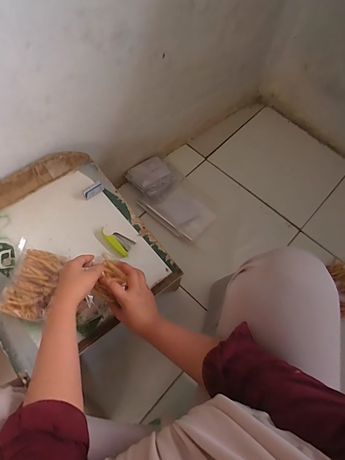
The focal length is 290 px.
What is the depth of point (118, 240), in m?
0.663
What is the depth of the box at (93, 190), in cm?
71.8
